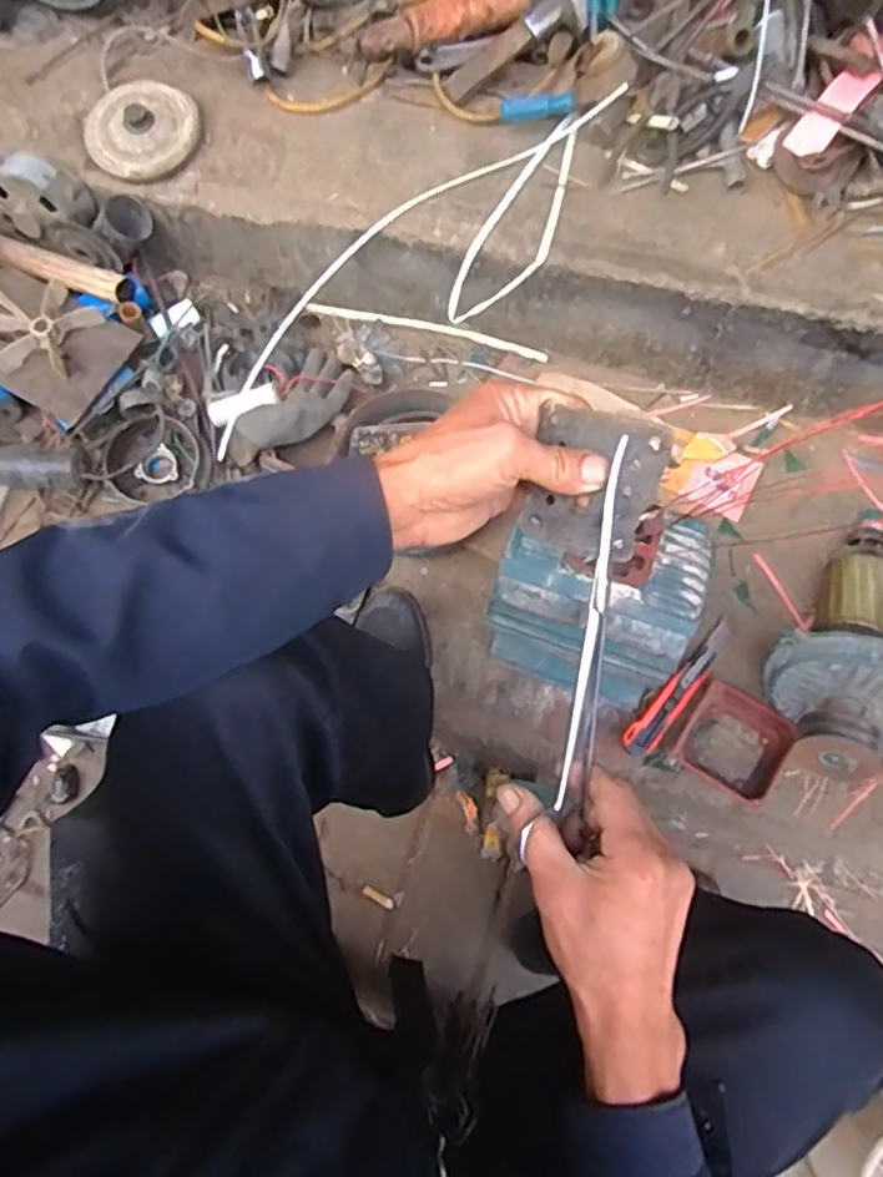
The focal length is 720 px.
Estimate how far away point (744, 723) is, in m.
0.782
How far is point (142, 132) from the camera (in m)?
0.905
